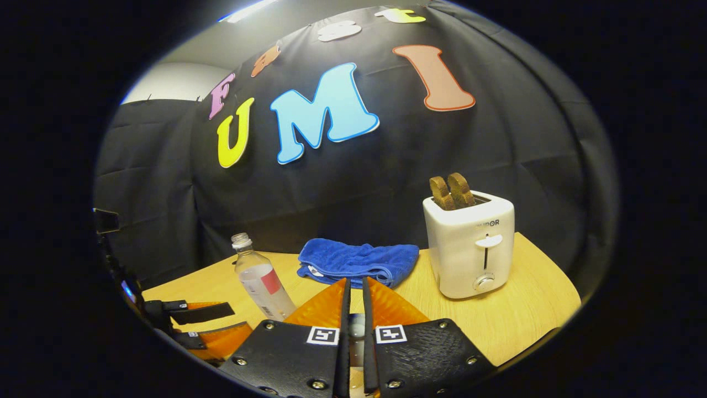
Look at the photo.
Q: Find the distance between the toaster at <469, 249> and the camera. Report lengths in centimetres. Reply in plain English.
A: From where the picture was taken, the toaster at <469, 249> is about 18 cm away.
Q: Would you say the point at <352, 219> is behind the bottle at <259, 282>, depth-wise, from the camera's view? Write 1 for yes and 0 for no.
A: 1
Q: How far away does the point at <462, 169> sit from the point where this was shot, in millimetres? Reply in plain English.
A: From where the picture was taken, the point at <462, 169> is about 379 mm away.
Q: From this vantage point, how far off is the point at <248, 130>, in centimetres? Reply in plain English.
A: The range from the camera to the point at <248, 130> is 55 cm.
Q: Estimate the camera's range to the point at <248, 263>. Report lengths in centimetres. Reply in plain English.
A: Looking through the camera, the point at <248, 263> is about 19 cm away.
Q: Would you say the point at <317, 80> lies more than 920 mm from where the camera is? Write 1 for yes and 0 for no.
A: 0
